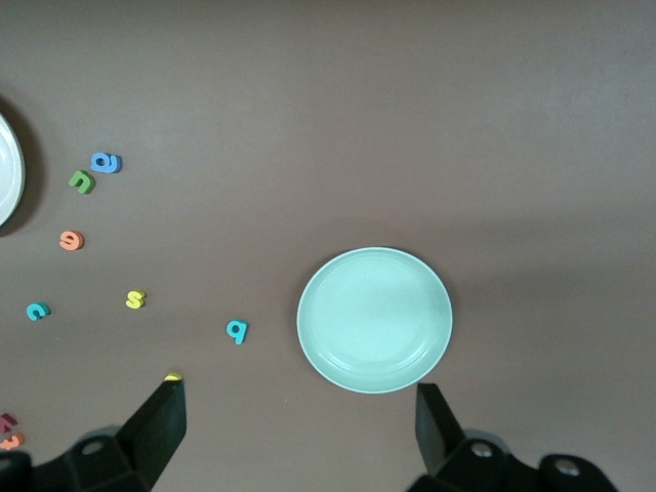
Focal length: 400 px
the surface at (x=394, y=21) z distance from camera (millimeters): 457
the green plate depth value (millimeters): 527
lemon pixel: no lemon in view
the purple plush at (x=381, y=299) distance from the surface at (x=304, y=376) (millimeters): purple plush not found
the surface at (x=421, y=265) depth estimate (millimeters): 491
